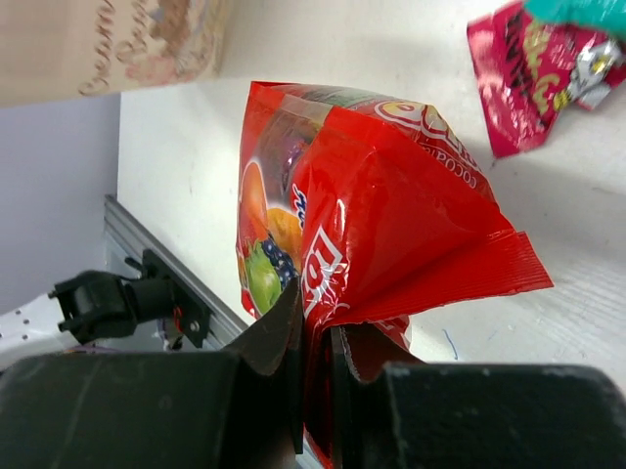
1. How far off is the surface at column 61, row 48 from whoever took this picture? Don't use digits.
twenty-six centimetres
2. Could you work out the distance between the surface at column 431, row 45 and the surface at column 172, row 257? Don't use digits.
forty-seven centimetres
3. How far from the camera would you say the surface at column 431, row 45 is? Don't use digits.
twenty-seven centimetres
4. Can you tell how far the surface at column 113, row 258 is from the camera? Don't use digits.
seventy-six centimetres
